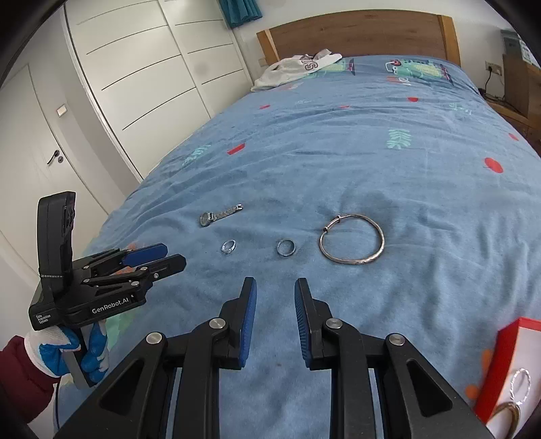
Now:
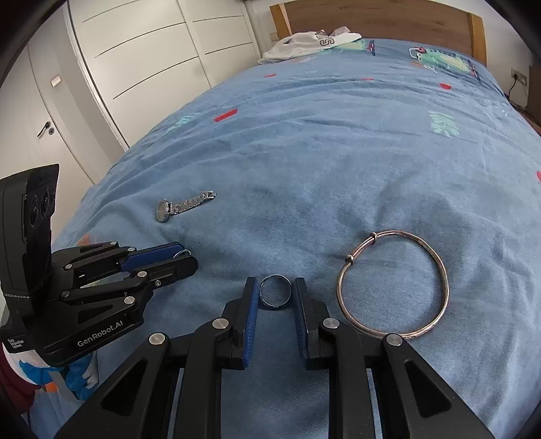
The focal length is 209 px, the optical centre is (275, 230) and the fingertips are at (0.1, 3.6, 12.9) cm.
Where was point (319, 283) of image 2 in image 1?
[310, 242]
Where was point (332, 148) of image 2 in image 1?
[314, 171]
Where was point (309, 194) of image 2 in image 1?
[301, 200]
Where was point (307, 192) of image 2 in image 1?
[300, 199]
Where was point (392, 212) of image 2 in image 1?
[348, 204]
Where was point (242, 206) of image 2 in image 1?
[263, 211]
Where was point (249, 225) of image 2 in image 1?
[267, 220]
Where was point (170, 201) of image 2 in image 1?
[211, 212]
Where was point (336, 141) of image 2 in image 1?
[316, 166]
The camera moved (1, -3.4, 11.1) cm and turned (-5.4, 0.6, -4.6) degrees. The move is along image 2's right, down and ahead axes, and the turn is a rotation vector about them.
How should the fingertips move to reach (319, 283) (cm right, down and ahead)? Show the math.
Match in image 1: (310, 242)
Lens distortion: small
With the camera's turn undone = (310, 242) rotated by (5.4, -0.6, 4.6) degrees = (307, 225)
Shift in y = 225 - 283 = -58 px
Pixels from centre = 225 - 230 = -5 px
Depth = (focal length * move down - pixels from centre * move ahead) / shift = (209 * (-3.4) - (-5) * 11.1) / (-58) = (-710.6 - (-55.5)) / (-58) = -655.1 / (-58) = 11.3 cm
Right of the camera = (x - centre x) * depth / focal length = (319 - 275) * 11.3 / 209 = 2.4 cm
Down from the camera = (y - centre y) * depth / focal length = (283 - 230) * 11.3 / 209 = 2.9 cm
Offset = (right, down, depth) - fingertips = (2.4, 2.9, 11.3) - (0.1, 3.6, 12.9) = (2.3, -0.7, -1.6) cm
Would the fingertips close on that exact spot? maybe
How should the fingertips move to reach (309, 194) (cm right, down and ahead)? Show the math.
Match in image 1: (301, 200)
Lens distortion: small
With the camera's turn undone = (301, 200) rotated by (5.4, -0.6, 4.6) degrees = (302, 182)
Shift in y = 182 - 194 = -12 px
Pixels from centre = 182 - 230 = -48 px
Depth = (focal length * move down - pixels from centre * move ahead) / shift = (209 * (-3.4) - (-48) * 11.1) / (-12) = (-710.6 - (-532.8)) / (-12) = -177.8 / (-12) = 14.8 cm
Right of the camera = (x - centre x) * depth / focal length = (309 - 275) * 14.8 / 209 = 2.4 cm
Down from the camera = (y - centre y) * depth / focal length = (194 - 230) * 14.8 / 209 = -2.5 cm
Offset = (right, down, depth) - fingertips = (2.4, -2.5, 14.8) - (0.1, 3.6, 12.9) = (2.3, -6.1, 1.9) cm
Would the fingertips close on that exact spot? no
